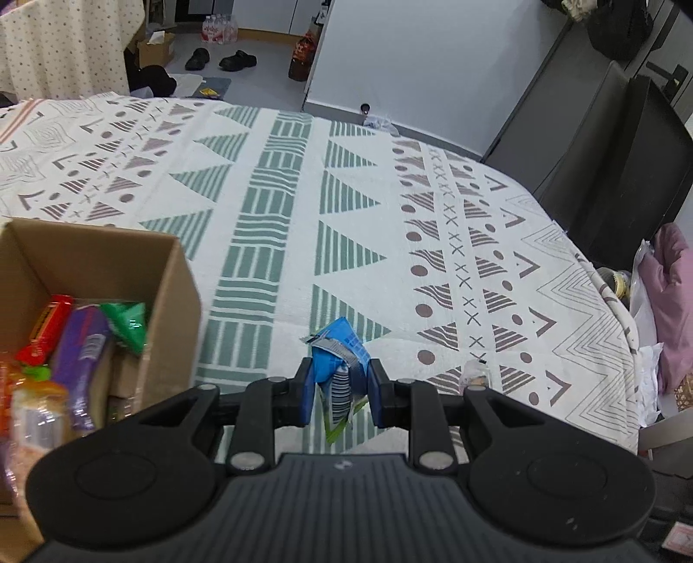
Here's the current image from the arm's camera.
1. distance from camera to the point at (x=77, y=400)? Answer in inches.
Depth: 5 in.
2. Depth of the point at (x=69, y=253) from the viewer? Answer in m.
Looks like 0.16 m.
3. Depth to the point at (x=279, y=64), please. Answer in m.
The point at (x=279, y=64) sits about 1.61 m away.
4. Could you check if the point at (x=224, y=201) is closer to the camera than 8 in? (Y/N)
N
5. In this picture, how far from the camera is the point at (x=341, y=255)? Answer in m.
The camera is 0.32 m from the point at (x=341, y=255).
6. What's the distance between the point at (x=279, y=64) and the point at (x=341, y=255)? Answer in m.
My estimate is 1.91 m.
